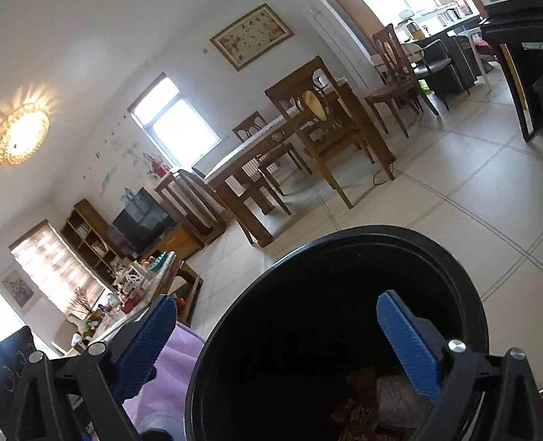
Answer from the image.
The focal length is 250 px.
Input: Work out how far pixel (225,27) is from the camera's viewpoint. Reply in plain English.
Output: The range from the camera to pixel (225,27) is 2.73 m.
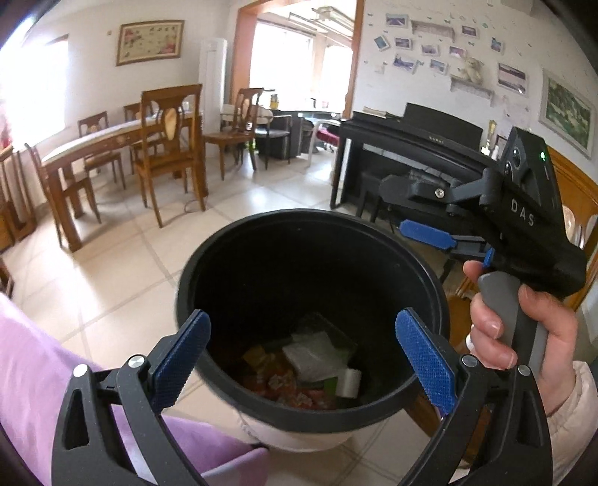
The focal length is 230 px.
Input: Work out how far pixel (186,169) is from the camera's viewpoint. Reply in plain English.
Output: The range from the camera to pixel (186,169) is 2.05 m.
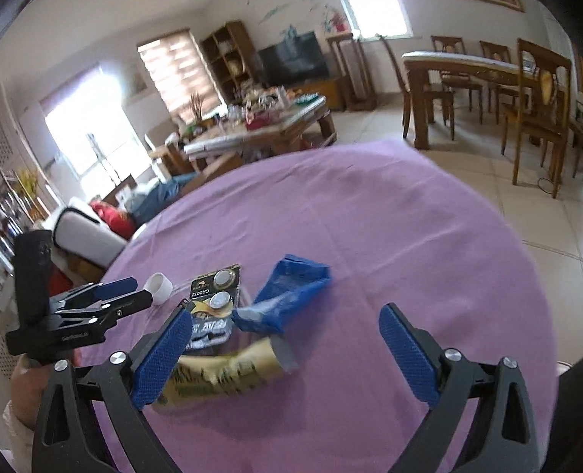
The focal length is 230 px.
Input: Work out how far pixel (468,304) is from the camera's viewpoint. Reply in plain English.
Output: The range from the camera to pixel (468,304) is 0.12 m.
